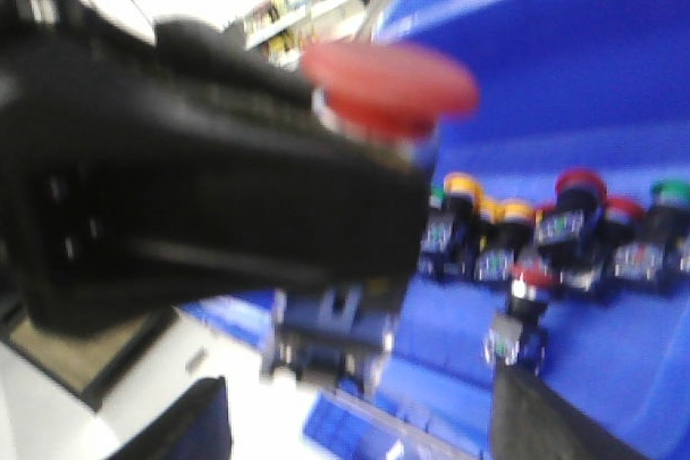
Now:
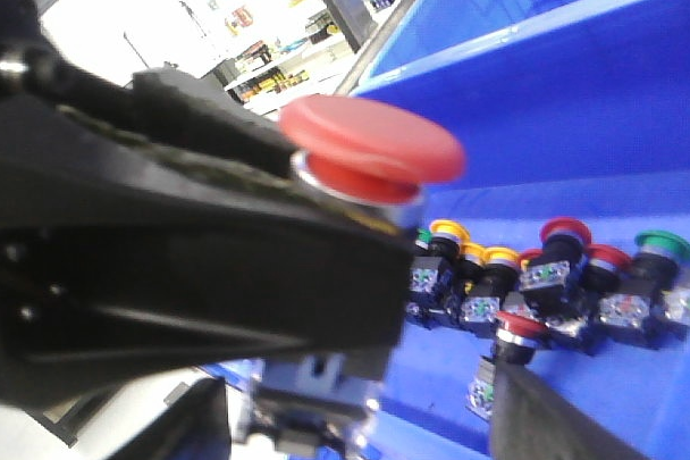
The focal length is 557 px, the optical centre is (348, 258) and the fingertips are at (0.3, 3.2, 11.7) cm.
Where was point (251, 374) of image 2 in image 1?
[271, 309]
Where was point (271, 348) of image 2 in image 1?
[293, 278]
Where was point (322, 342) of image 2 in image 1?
[340, 273]
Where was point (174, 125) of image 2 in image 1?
[197, 72]
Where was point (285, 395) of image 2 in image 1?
[306, 331]
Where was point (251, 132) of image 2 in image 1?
[270, 78]
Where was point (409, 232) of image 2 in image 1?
[424, 172]
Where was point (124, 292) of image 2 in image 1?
[156, 226]
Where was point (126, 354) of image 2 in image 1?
[163, 285]
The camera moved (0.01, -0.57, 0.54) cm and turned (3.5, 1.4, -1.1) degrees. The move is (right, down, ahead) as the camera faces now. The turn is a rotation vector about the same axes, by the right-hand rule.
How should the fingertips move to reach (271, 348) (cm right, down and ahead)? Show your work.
Match in image 1: (293, 278)
Lens distortion: small
Corrected for the turn = (293, 278) rotated by (-3.5, -1.4, 1.1) degrees = (278, 311)
Disparity in y = 311 − 348 = -37 px
Pixels from centre = 311 − 258 = 53 px
Depth = (focal length × move down − pixels from centre × move ahead) / disparity = (557 × (-0.57) − 53 × 0.54) / (-37) = (-317.49 − 28.62) / (-37) = -346.11 / (-37) = 9.4 cm
Right of the camera = (x − centre x) × depth / focal length = (271 − 348) × 9.4 / 557 = -1.3 cm
Down from the camera = (y − centre y) × depth / focal length = (348 − 258) × 9.4 / 557 = 1.5 cm
From the fingertips = (right, down, depth) − fingertips = (-1.3, 1.5, 9.4) − (0.3, 3.2, 11.7) = (-1.6, -1.7, -2.3) cm
Between the fingers? no
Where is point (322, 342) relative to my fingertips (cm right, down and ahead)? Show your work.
Match in image 1: (340, 273)
Lens distortion: small
Corrected for the turn = (340, 273) rotated by (-3.5, -1.4, 1.1) degrees = (326, 307)
Disparity in y = 307 − 342 = -35 px
Pixels from centre = 307 − 258 = 49 px
Depth = (focal length × move down − pixels from centre × move ahead) / disparity = (557 × (-0.57) − 49 × 0.54) / (-35) = (-317.49 − 26.46) / (-35) = -343.95 / (-35) = 9.8 cm
Right of the camera = (x − centre x) × depth / focal length = (322 − 348) × 9.8 / 557 = -0.5 cm
Down from the camera = (y − centre y) × depth / focal length = (342 − 258) × 9.8 / 557 = 1.5 cm
From the fingertips = (right, down, depth) − fingertips = (-0.5, 1.5, 9.8) − (0.3, 3.2, 11.7) = (-0.8, -1.7, -1.9) cm
Between the fingers? no
